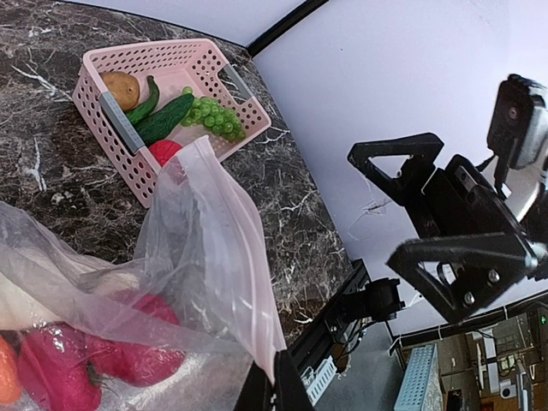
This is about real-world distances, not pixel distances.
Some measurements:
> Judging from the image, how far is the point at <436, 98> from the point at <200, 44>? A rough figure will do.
Approx. 56cm
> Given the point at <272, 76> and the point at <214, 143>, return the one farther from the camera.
The point at <272, 76>
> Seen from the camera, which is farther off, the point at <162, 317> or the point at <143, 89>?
The point at <143, 89>
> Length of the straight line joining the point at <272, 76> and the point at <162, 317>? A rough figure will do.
Approx. 81cm
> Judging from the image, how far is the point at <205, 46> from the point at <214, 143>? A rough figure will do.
Approx. 19cm
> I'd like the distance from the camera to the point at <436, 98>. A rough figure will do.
Approx. 61cm
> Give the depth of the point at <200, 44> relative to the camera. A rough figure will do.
Approx. 48cm
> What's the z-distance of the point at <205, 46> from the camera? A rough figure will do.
Approx. 49cm
